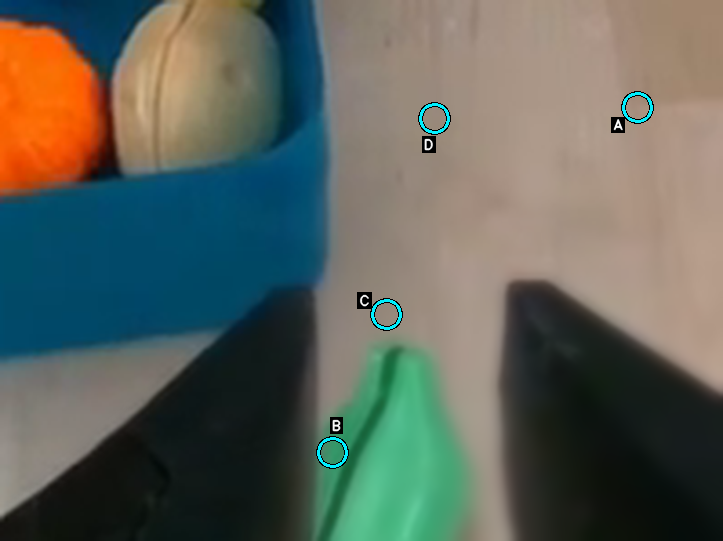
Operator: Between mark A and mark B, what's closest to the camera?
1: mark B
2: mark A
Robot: 1
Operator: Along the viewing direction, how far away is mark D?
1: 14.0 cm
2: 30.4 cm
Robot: 2
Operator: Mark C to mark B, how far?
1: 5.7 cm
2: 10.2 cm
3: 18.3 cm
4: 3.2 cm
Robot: 1
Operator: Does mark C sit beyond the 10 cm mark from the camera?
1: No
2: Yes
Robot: 2
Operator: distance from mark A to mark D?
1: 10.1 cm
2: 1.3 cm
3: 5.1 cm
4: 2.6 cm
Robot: 3
